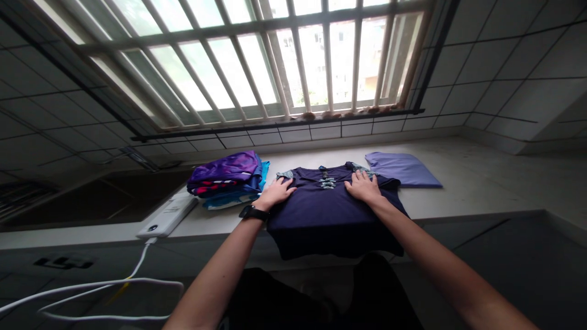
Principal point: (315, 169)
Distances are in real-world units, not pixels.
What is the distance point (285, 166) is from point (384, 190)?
396 mm

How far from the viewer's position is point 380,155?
60.1 cm

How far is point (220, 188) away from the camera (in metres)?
0.403

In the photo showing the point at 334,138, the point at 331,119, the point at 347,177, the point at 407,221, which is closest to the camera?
the point at 407,221

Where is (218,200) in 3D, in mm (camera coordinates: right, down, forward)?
(-290, 124, 430)

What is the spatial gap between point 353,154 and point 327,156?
0.122 metres

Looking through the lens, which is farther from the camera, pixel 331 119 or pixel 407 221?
pixel 331 119

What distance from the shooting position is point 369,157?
23.82 inches

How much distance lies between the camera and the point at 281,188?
1.427 feet

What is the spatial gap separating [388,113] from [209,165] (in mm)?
770

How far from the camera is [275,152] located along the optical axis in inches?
31.68

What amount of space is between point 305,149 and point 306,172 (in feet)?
0.952

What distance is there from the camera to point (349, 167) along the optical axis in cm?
54.8

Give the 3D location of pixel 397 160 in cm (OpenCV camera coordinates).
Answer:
(31.1, -4.3, 54.8)

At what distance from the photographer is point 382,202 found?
0.349m

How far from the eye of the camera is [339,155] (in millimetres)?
682

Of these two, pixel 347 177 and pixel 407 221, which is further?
pixel 347 177

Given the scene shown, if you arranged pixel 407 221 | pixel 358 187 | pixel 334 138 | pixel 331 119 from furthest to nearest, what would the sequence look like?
1. pixel 334 138
2. pixel 331 119
3. pixel 358 187
4. pixel 407 221

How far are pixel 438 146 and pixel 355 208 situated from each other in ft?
2.003

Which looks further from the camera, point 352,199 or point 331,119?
point 331,119

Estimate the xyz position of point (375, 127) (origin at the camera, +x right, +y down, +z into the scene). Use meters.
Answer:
(0.292, -0.269, 0.698)

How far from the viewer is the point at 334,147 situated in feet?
2.563

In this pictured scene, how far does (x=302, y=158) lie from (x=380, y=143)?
17.05 inches
